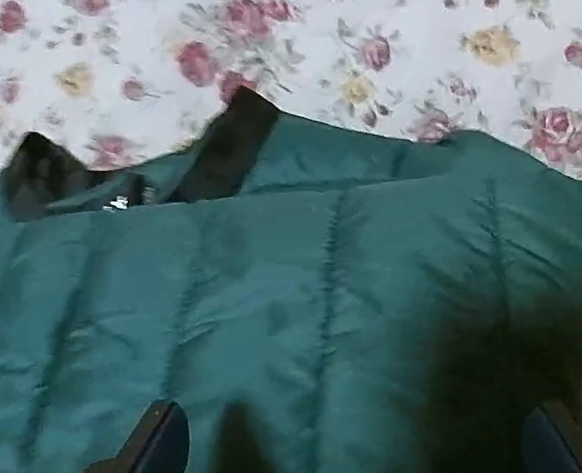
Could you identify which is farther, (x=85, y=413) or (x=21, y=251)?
(x=21, y=251)

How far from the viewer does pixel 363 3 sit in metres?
0.268

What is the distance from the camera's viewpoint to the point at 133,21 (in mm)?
298

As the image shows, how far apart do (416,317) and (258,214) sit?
0.070 metres

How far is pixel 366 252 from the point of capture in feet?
0.575

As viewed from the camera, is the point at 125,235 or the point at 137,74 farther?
the point at 137,74

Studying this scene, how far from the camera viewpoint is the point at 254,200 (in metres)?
0.201

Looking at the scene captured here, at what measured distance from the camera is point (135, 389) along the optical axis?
16.5 cm

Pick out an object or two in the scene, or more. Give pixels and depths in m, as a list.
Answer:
- jacket [258,331]: 0.169 m

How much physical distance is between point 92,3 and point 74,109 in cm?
7.1

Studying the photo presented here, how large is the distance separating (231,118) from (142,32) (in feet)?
0.332

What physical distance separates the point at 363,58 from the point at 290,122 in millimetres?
56

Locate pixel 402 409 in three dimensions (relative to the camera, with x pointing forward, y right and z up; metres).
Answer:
(0.145, 0.032, -0.050)

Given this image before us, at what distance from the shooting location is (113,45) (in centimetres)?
30.5

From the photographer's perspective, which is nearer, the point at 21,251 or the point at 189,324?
the point at 189,324

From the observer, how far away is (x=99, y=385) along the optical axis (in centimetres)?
16.7

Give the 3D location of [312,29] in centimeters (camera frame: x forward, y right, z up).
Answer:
(27.5, 1.0, 11.4)

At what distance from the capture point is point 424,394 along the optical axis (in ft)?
0.479
